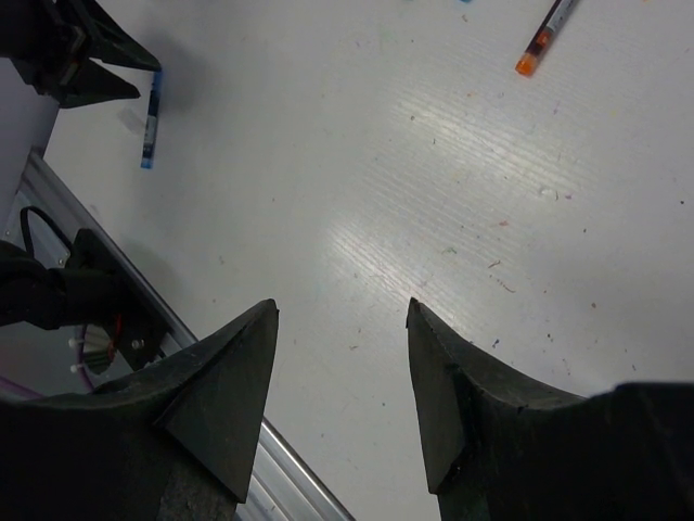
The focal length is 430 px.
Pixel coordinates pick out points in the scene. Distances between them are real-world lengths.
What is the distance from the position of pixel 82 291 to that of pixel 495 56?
1.447ft

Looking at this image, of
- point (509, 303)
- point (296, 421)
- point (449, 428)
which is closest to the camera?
point (449, 428)

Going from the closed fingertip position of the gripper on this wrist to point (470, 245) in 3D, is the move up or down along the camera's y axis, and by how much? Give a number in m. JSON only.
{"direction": "up", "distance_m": 0.027}

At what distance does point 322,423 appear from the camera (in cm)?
34.6

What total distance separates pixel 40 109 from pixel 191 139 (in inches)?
12.82

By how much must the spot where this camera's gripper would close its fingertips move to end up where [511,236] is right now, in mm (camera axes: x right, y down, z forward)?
(107, -33, 128)

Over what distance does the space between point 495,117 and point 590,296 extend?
0.13 metres

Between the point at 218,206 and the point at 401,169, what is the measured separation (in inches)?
7.72

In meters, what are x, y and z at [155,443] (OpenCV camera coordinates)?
(-0.029, 0.027, 0.061)

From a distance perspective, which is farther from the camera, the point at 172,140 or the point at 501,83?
the point at 172,140

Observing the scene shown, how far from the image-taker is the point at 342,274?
13.47 inches

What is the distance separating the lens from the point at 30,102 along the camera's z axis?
0.58 meters

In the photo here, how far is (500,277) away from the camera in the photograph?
0.916 ft

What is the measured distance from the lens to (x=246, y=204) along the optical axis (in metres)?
0.40

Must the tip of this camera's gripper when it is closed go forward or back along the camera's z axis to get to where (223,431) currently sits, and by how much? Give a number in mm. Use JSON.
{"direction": "back", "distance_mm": 57}

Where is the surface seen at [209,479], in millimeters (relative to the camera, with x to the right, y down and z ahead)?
(-29, 43, 83)

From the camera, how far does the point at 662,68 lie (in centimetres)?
23.8

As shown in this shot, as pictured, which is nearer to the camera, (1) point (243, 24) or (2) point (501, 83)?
(2) point (501, 83)

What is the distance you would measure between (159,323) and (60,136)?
34.0 centimetres

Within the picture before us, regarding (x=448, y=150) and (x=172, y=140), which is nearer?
(x=448, y=150)

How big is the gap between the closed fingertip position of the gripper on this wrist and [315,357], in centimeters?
21.5

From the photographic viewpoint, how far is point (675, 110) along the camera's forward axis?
0.23 meters

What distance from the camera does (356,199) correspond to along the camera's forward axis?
1.108 ft

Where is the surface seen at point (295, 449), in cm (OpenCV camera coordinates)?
(-5.1, 16.2, 35.9)

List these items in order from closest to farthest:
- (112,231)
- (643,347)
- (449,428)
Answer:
(449,428), (643,347), (112,231)

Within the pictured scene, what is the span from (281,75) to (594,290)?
30.7cm

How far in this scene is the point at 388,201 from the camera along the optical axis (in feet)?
1.06
